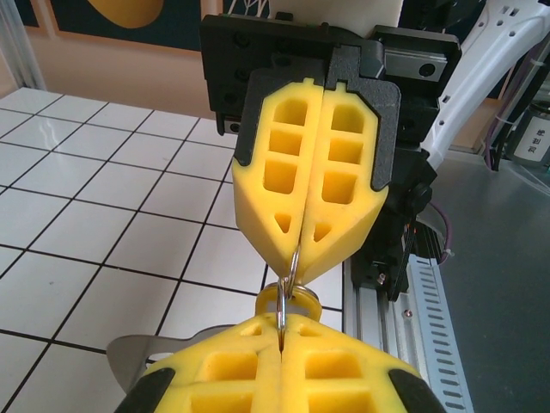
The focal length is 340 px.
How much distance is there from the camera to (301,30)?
126 millimetres

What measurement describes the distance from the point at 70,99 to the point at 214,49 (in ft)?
2.385

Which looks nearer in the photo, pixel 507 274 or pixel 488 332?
pixel 488 332

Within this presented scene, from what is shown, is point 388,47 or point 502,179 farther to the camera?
point 502,179

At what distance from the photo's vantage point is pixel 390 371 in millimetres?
63

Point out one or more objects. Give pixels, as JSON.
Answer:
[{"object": "keyring", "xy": [291, 279]}]

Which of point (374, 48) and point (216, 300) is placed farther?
point (216, 300)

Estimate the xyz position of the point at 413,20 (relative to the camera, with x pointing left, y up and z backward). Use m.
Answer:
(-0.086, 0.115, -0.206)

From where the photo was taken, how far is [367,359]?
0.221ft

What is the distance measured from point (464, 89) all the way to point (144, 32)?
606 millimetres

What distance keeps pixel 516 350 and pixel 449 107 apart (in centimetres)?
28.8

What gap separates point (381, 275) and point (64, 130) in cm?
60.3

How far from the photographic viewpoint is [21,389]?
310mm

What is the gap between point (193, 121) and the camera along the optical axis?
27.20 inches

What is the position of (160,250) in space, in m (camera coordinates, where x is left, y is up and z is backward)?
(0.147, -0.055, -0.442)

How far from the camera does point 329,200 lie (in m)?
0.116

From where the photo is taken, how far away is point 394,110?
11.3 centimetres

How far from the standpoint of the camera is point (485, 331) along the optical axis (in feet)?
1.320
